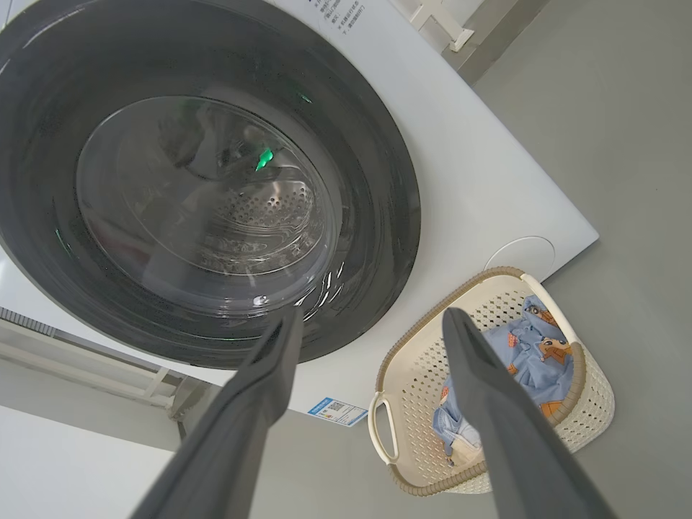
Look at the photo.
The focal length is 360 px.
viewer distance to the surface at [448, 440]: 46.7 centimetres.
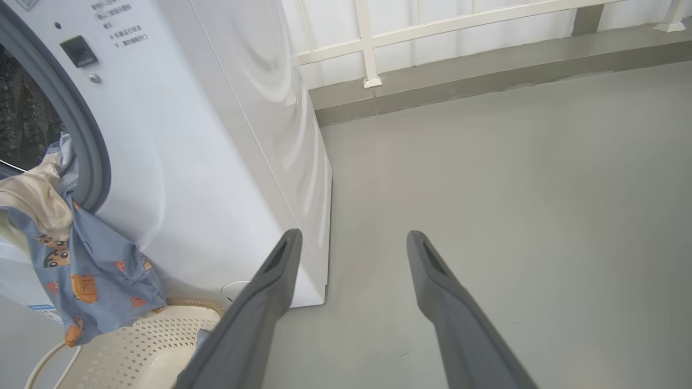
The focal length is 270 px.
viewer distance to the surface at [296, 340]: 44.7 centimetres.
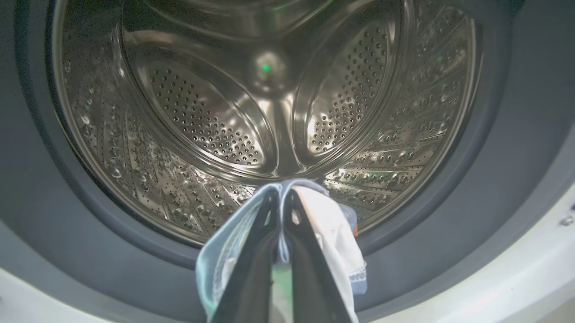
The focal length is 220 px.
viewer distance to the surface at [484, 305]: 16.8 centimetres.
